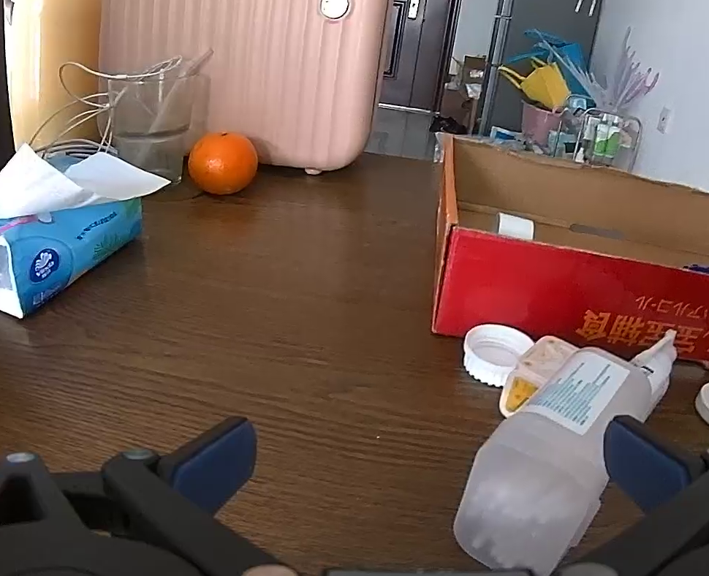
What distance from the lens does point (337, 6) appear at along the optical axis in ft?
1.507

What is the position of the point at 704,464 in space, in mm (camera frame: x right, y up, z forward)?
(66, -35, 86)

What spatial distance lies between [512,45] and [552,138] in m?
0.758

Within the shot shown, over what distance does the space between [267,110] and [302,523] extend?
0.416 metres

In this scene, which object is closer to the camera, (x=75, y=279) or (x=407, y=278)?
(x=75, y=279)

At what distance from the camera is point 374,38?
482 millimetres

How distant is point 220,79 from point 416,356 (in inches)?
14.07

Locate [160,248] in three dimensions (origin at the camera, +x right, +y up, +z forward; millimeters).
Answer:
(-146, 29, 390)

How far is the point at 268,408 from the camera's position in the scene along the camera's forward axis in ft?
0.850

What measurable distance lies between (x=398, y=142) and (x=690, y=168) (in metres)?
2.457

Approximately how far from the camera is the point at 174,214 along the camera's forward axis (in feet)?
1.459

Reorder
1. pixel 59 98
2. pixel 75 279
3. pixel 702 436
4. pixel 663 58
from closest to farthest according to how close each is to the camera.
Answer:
pixel 702 436, pixel 75 279, pixel 59 98, pixel 663 58

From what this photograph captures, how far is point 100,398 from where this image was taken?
251 millimetres

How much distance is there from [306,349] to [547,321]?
5.53 inches

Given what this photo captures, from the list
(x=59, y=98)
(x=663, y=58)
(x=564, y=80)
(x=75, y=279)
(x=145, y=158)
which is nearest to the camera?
(x=75, y=279)

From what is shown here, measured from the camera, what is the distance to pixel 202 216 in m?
0.447

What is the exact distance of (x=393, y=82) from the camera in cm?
459.0

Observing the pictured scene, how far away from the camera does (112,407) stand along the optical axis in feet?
0.809

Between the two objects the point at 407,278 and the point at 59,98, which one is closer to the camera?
the point at 407,278

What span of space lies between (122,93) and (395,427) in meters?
0.403

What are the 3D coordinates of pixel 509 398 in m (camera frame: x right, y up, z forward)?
(0.075, -0.054, 0.255)

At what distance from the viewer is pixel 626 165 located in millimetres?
1956

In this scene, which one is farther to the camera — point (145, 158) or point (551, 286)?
point (145, 158)
